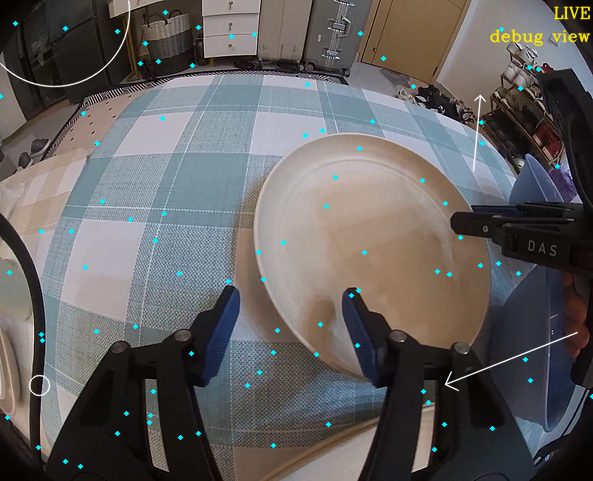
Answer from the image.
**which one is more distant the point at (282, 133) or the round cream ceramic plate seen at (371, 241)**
The point at (282, 133).

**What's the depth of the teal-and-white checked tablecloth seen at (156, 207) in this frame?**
18.4 cm.

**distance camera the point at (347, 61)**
140.6 cm.

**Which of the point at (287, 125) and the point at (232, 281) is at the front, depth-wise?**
The point at (232, 281).

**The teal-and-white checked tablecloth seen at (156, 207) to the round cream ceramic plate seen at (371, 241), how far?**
19.7 cm.

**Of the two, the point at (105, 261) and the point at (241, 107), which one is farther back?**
The point at (241, 107).

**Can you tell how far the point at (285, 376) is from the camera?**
13.7 cm.

